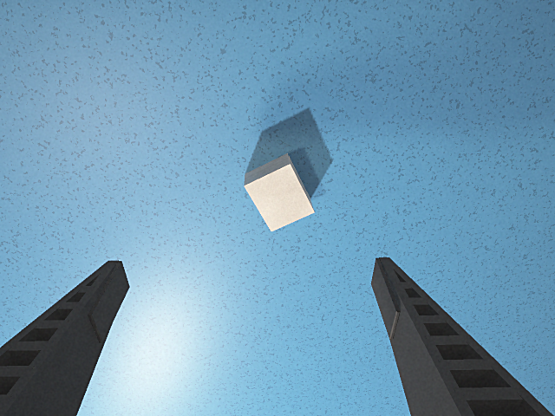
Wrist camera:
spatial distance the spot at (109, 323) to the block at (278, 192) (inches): 5.4
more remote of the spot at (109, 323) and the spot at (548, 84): spot at (548, 84)
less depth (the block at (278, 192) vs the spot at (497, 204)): block at (278, 192)
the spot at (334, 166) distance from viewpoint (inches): 9.9
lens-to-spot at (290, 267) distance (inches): 11.6
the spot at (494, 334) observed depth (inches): 13.6
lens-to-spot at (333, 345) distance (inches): 13.4
